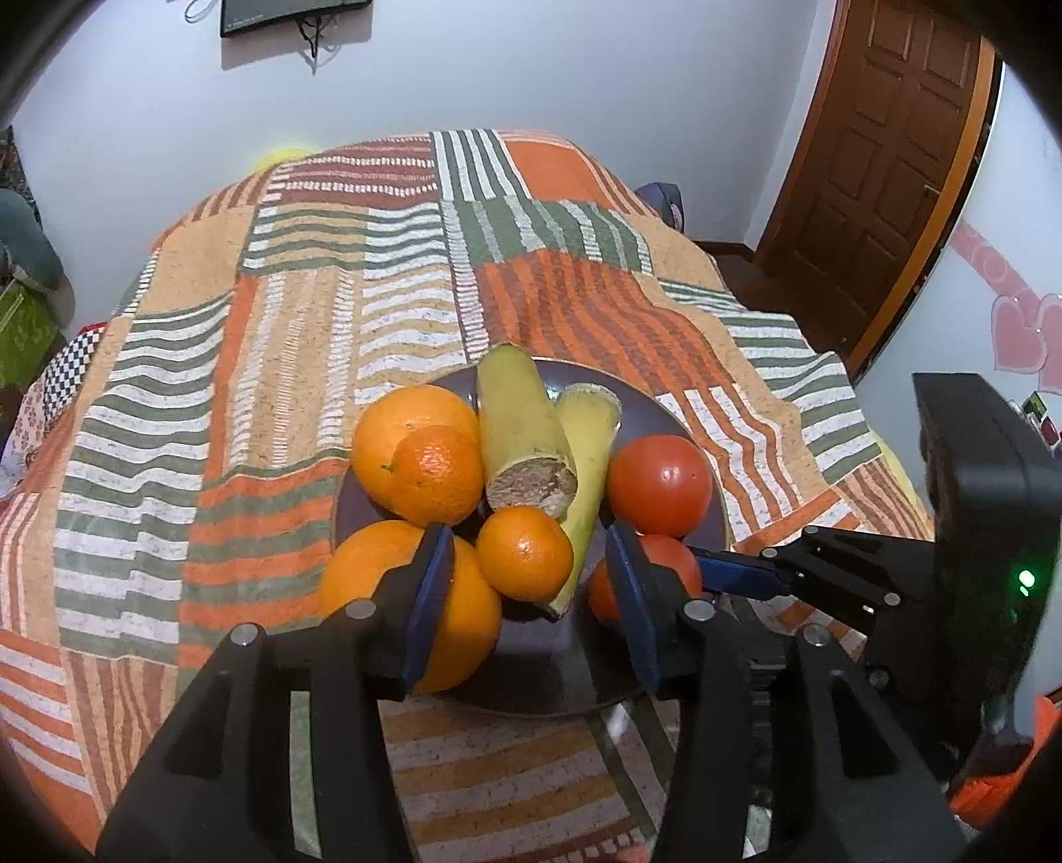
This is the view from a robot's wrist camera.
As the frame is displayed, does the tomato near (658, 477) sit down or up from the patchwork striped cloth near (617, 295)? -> down
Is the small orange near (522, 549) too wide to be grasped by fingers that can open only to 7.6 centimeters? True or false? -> false
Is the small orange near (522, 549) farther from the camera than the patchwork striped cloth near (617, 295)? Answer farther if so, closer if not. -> closer
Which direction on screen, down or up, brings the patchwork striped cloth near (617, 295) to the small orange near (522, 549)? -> down
